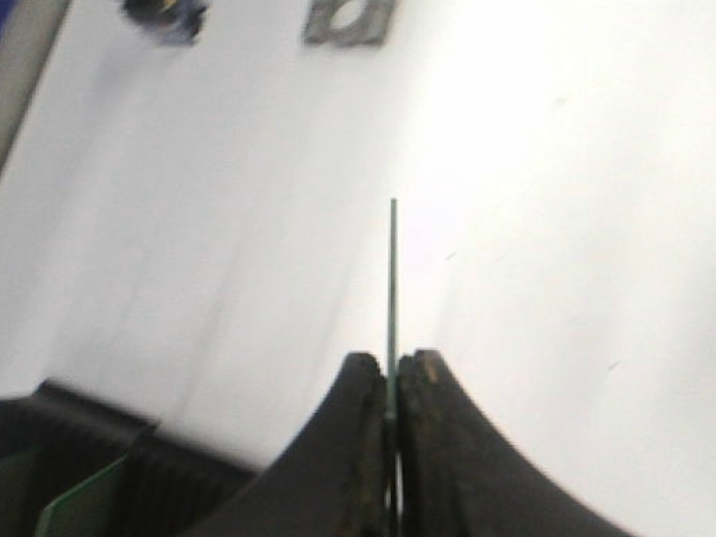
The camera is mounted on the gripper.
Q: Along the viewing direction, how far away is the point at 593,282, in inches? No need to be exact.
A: About 12 in.
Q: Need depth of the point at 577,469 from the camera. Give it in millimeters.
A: About 290 mm.
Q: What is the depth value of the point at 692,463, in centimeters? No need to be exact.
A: About 27 cm.
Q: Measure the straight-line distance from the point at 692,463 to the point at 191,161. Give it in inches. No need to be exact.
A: About 12 in.
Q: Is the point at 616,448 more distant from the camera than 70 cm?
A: No.
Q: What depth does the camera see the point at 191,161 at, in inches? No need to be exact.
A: About 17 in.
